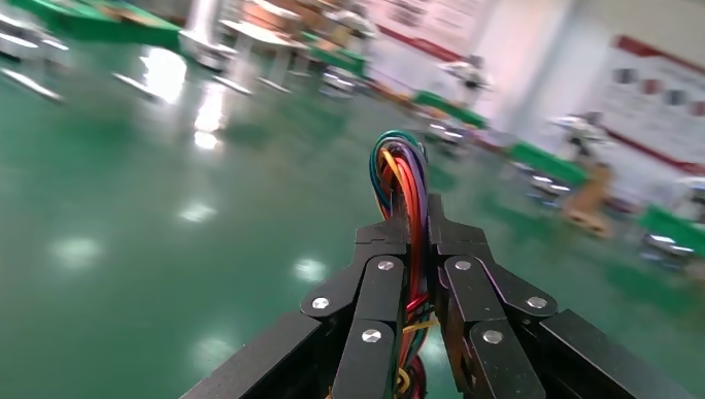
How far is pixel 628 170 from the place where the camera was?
14.706 ft

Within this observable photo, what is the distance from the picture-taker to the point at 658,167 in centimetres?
438.3

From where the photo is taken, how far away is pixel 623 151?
4.460 metres

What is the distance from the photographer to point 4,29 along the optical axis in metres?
3.022

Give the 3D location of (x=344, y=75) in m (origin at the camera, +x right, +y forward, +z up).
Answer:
(-0.080, 5.093, 1.394)

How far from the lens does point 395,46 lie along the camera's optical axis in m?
5.092

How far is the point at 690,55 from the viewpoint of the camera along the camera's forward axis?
13.441 feet

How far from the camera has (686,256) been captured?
3716 millimetres

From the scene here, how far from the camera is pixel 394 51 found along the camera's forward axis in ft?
16.767

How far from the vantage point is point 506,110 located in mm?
4788
